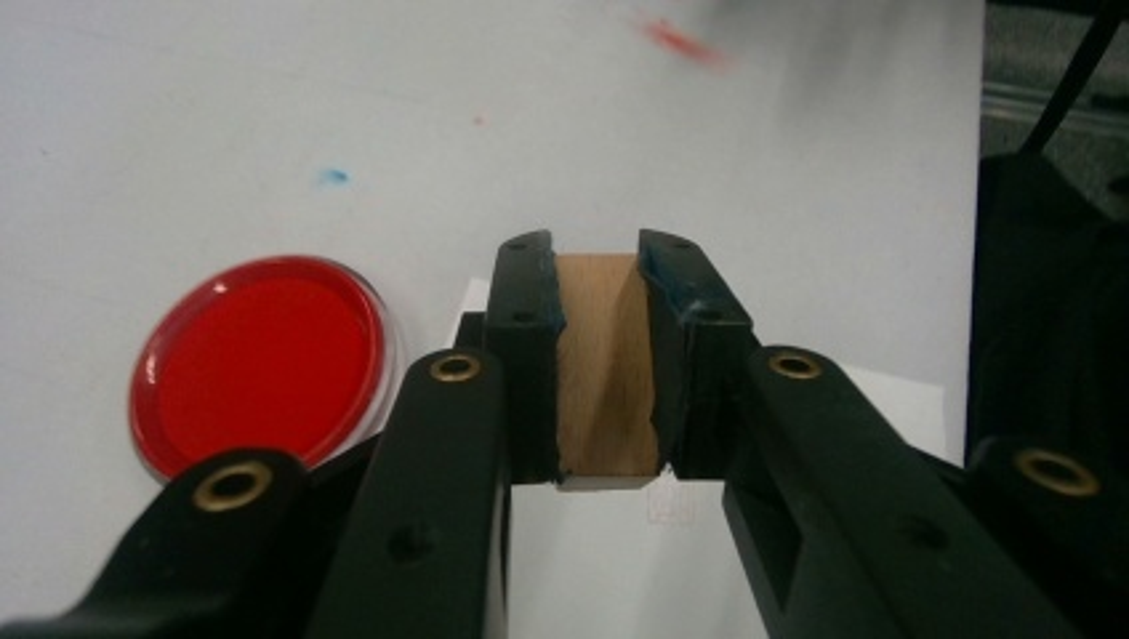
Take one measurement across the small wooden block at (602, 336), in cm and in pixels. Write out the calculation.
Real size ≈ 3.9 cm
Opposite edges: (599, 255), (610, 483)
Size in pixels = √((610 - 599)² + (483 - 255)²) = 228 px
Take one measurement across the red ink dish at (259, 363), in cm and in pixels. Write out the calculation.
Real size ≈ 7.7 cm
Opposite edges: (132, 377), (392, 352)
Size in pixels = √((392 - 132)² + (377 - 352)²) = 261 px
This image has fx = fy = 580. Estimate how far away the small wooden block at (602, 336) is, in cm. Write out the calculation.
Depth = focal length × real size / size in pixels = 580 × 3.9 / 228 = 9.9 cm
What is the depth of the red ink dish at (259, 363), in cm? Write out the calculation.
Depth = focal length × real size / size in pixels = 580 × 7.7 / 261 = 17.1 cm
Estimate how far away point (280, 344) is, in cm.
17.5
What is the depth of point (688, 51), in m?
0.24
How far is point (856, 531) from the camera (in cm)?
5.3
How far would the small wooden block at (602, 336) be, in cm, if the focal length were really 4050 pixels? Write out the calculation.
Depth = focal length × real size / size in pixels = 4050 × 3.9 / 228 = 69.3 cm
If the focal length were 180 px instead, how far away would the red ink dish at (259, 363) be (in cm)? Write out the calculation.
Depth = focal length × real size / size in pixels = 180 × 7.7 / 261 = 5.3 cm
